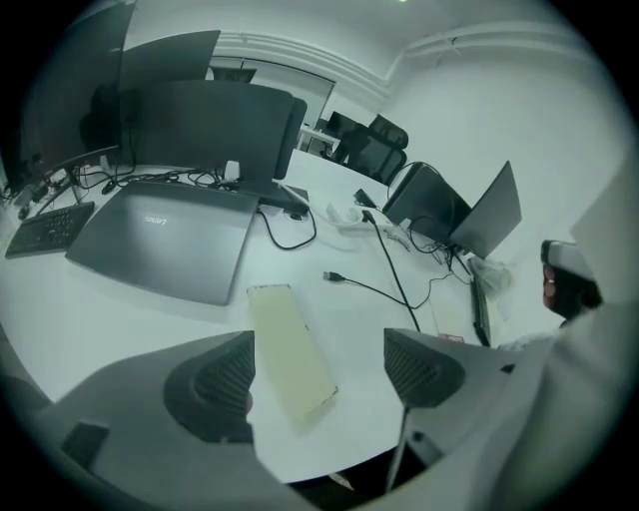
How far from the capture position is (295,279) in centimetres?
25.3

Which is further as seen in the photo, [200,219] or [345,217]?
[345,217]

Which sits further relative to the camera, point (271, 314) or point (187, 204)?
point (187, 204)

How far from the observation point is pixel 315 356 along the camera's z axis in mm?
163

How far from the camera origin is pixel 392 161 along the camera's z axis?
1.07 metres

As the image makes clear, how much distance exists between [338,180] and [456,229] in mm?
560

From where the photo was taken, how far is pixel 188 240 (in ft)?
0.62

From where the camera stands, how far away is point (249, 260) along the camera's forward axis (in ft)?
0.79

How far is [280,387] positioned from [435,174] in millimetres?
653

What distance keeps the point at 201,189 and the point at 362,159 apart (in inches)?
46.76

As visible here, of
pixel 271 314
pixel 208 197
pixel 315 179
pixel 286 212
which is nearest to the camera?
pixel 271 314

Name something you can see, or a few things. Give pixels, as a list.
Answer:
- glasses case (290, 349)

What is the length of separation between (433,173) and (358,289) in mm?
463

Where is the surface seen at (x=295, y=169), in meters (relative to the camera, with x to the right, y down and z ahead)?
(-0.120, -0.380, 0.590)

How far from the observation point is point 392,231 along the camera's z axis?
1.715 feet

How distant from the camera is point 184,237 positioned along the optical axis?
0.621 feet

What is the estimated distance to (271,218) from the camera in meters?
0.33

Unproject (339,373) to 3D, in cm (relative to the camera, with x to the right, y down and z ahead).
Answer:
(2.4, 16.5, 17.9)
